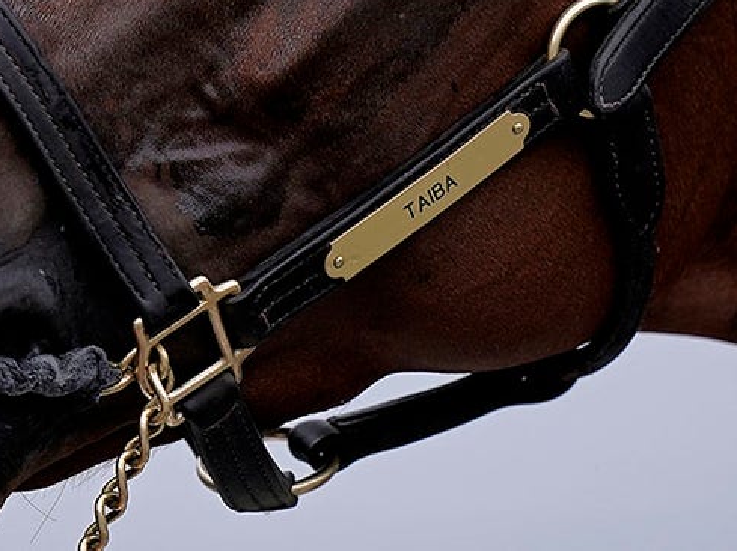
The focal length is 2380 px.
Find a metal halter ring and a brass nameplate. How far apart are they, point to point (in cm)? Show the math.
Metal halter ring: pixel (294, 485), depth ≈ 104.5 cm
Brass nameplate: pixel (427, 197), depth ≈ 100.2 cm
Gap across the image ≈ 14.2 cm
Depth gap = 104.5 - 100.2 = 4.3 cm
Total distance = sqrt(gap across the image^2 + depth gap^2) = sqrt(14.2^2 + 4.3^2) = 14.8 cm
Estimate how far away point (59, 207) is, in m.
0.960
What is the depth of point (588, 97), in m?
1.013
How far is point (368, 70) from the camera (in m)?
0.993
